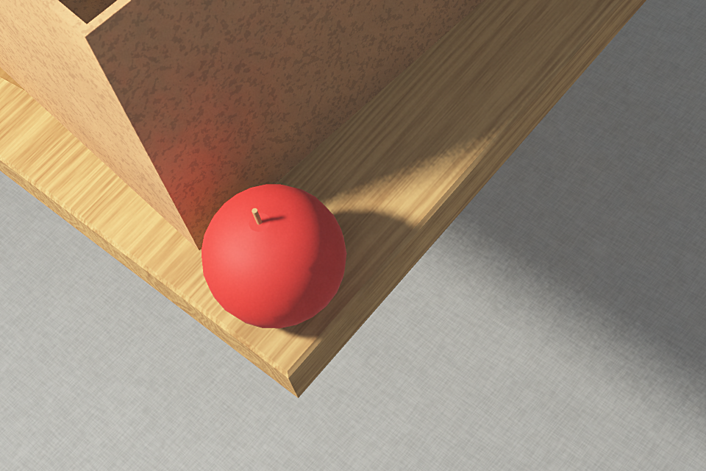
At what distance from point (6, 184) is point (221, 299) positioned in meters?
1.011

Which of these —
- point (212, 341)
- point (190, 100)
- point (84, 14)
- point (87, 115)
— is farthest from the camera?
point (212, 341)

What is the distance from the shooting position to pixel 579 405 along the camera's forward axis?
1.225 metres

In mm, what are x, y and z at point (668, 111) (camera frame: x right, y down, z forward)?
(368, -145, 1388)

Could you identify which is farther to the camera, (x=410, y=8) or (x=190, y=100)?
(x=410, y=8)

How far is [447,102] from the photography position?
63.1 cm

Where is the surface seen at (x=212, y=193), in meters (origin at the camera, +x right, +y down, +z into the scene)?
(-0.069, -0.021, 0.587)

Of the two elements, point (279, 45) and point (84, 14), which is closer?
point (279, 45)

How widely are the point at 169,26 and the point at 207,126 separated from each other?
0.069 meters

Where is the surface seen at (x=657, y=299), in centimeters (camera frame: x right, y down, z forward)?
(32.5, 6.9, 127.0)

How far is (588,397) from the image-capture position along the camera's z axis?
4.027ft

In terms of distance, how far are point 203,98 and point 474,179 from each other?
6.20 inches

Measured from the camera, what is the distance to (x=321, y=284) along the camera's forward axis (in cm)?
54.1

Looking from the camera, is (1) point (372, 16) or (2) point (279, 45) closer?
(2) point (279, 45)

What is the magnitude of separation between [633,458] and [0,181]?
83.2 cm

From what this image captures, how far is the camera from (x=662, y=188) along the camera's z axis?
1337 mm

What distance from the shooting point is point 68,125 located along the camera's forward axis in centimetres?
64.8

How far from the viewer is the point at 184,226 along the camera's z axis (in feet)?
1.940

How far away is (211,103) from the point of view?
0.544 m

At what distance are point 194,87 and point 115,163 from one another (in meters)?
0.107

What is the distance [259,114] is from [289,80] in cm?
2.2

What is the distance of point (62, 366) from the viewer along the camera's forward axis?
4.396ft

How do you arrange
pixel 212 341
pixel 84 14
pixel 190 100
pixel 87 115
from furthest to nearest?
pixel 212 341 > pixel 84 14 > pixel 87 115 > pixel 190 100
